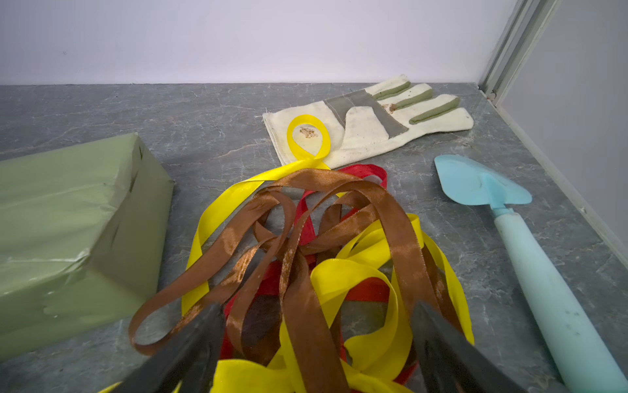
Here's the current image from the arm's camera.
(1) Depth of the spot at pixel (312, 355) from the viewer in meters?
Solution: 0.106m
(2) Depth of the counter at (101, 108) from the viewer in meters?
Solution: 0.364m
(3) Depth of the loose ribbons at (340, 203) from the viewer in meters?
Solution: 0.201m
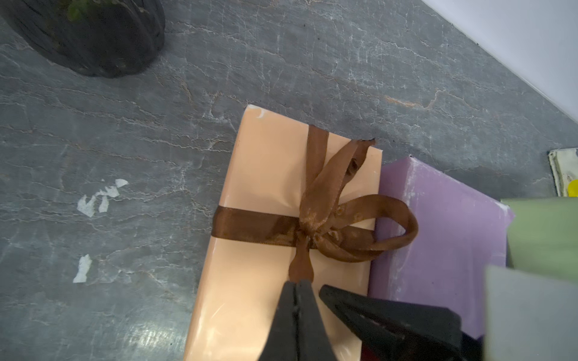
(4) Depth of the tan-orange gift box at (259, 175) from the viewer in meters?
Solution: 0.145m
(5) Depth of the lilac box at (437, 250) from the viewer in meters?
Solution: 0.170m
(6) Depth of the spot at pixel (448, 30) from the viewer in meters?
Solution: 0.345m
